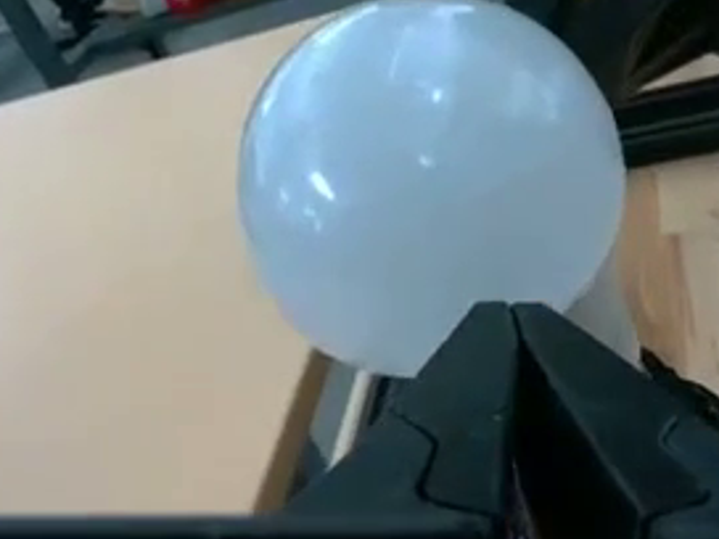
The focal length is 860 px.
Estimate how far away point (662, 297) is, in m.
0.490
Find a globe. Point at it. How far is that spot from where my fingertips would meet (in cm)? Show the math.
Where the fingertips would meet: pixel (512, 340), depth ≈ 11.0 cm
Globe: pixel (426, 183), depth ≈ 12.5 cm
Forward = object depth - fingertip depth = 12.5 - 11.0 = 1.5 cm
Right of the fingertips ≈ -1.1 cm
Down from the fingertips ≈ -2.0 cm
Total distance = √(forward² + right² + down²) = √(1.5² + (-1.1)² + (-2.0)²) = 2.7 cm
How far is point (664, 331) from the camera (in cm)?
46.7
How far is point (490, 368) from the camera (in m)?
0.084
